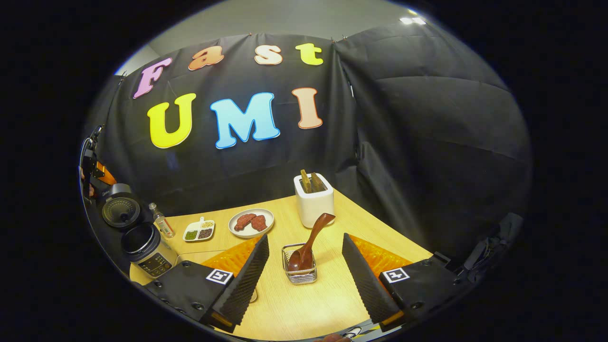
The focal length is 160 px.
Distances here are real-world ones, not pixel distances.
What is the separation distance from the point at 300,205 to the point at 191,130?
68.2cm

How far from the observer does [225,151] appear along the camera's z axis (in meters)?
0.69

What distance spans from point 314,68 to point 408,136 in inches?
31.73

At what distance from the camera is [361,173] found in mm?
946

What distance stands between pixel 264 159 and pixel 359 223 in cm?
57.9

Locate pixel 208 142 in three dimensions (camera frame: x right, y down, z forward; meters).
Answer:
(-0.485, -0.188, 0.643)

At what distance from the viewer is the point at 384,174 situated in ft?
2.75

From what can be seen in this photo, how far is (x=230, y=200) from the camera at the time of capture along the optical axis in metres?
0.74

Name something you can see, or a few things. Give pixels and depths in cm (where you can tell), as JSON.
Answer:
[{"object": "rice cooker", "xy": [148, 254]}, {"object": "wooden table", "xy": [304, 308]}, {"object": "wire chopstick holder", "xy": [299, 273]}, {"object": "white toaster", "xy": [313, 204], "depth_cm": 48.0}, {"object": "clear bottle", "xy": [161, 223]}, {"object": "dark wooden spoon", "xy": [310, 240], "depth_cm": 30.9}]

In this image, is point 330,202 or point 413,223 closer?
point 330,202

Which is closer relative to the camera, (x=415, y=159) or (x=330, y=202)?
(x=330, y=202)

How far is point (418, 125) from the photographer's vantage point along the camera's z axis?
0.57 metres

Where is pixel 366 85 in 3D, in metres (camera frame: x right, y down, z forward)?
(0.410, -0.665, 0.764)

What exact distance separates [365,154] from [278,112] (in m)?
0.61

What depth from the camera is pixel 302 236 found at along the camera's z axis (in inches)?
18.86

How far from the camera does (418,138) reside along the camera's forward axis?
0.59 m

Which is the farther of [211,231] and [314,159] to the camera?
[314,159]

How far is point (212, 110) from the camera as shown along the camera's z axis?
0.61 meters
